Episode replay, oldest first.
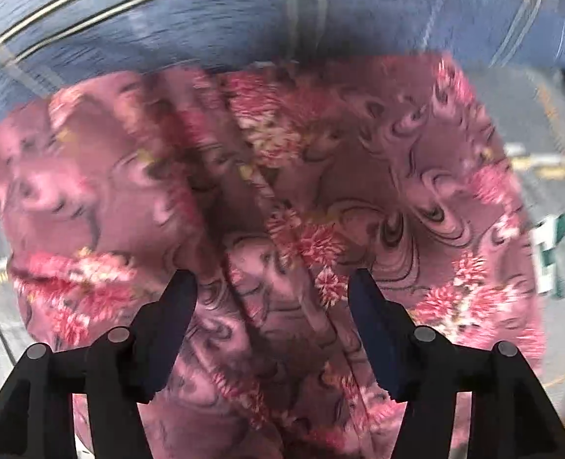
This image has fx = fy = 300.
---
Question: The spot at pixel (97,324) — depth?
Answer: ~15.9 centimeters

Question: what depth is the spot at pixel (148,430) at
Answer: ~15.3 centimeters

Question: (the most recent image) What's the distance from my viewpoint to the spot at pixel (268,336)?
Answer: ~17.3 centimeters

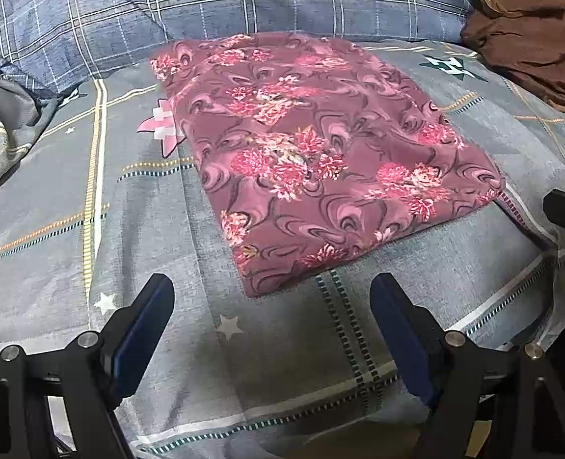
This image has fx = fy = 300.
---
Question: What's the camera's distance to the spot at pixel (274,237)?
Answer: ~16.2 centimeters

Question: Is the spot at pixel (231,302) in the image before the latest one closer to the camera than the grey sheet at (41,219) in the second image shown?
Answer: yes

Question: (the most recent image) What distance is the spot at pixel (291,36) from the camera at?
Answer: ~28.5 centimeters

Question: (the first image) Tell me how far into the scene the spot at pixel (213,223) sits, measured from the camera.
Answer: ~18.2 centimeters

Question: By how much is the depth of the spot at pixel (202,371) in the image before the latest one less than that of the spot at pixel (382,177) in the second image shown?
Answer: 2.6 centimeters

